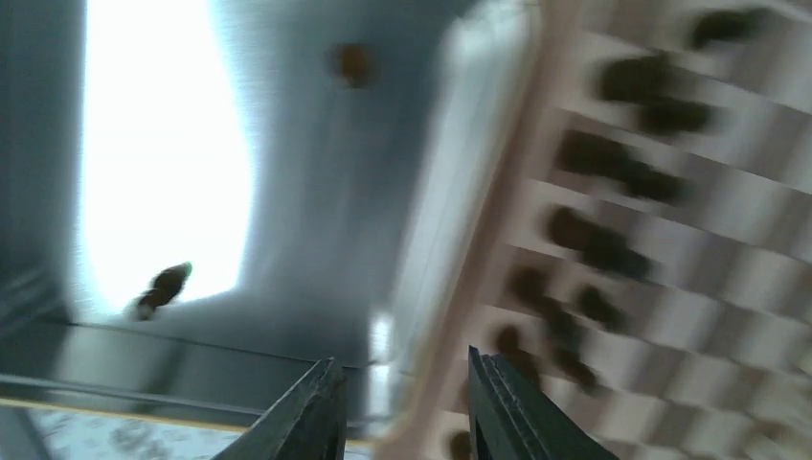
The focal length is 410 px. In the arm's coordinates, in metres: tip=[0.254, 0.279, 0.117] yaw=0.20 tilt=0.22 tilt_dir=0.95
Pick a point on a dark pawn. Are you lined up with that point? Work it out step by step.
Dark pawn: pixel (598, 310)
Where the gripper would land: (382, 241)
Gap right in the image ≈ 0.103 m
Gap up in the image ≈ -0.035 m
Image right, in the arm's axes = (cos(yaw), sin(yaw)) = (cos(0.20), sin(0.20)) = (0.980, 0.199)
Image up, in the arm's axes = (-sin(yaw), cos(yaw)) = (-0.199, 0.980)
Move = gap right × image right + gap up × image up = 0.103 × (0.980, 0.199) + (-0.035) × (-0.199, 0.980) = (0.108, -0.014) m
Goal = tip + move = (0.254, 0.279) + (0.108, -0.014) = (0.362, 0.265) m
Distance to move = √(0.108² + (-0.014)²) = 0.109 m
Lined up (within 0.02 m)? 0.109 ≥ 0.02, so no
